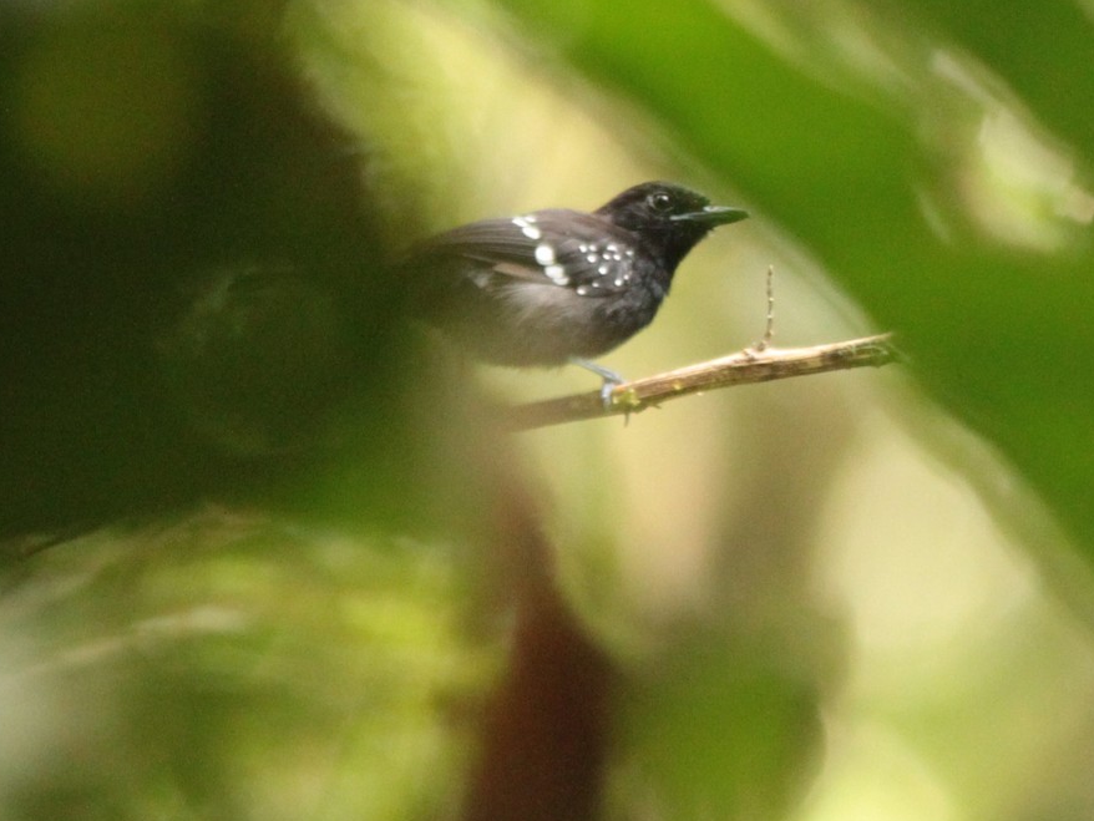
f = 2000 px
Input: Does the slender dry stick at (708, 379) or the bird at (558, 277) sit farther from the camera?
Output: bird
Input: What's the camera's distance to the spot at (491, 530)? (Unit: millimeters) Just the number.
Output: 322
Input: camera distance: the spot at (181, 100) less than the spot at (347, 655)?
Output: Yes
